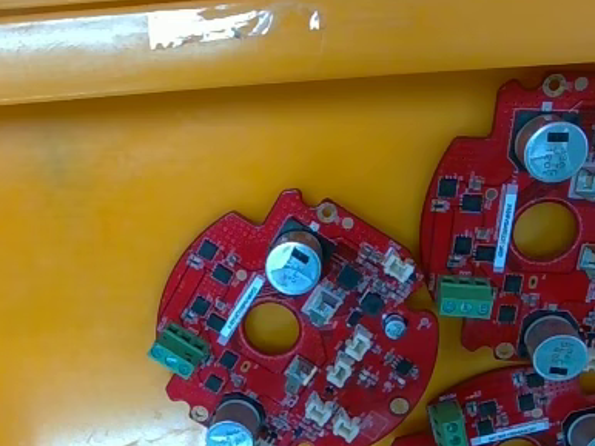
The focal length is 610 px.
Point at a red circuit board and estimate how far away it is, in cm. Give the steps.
Position in the image: (389, 380)
Opposite edges: (181, 256), (411, 406)
Apparent span = √((411 − 181)² + (406 − 256)²) = 275 px
Real span ≈ 9.1 cm
Distance = focal length × real span / apparent span = 610 × 9.1 / 275 = 20.2 cm
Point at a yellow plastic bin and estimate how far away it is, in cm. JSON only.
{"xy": [93, 57], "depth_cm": 11.1}
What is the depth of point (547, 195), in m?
0.181
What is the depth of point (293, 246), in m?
0.173
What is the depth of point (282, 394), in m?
0.209
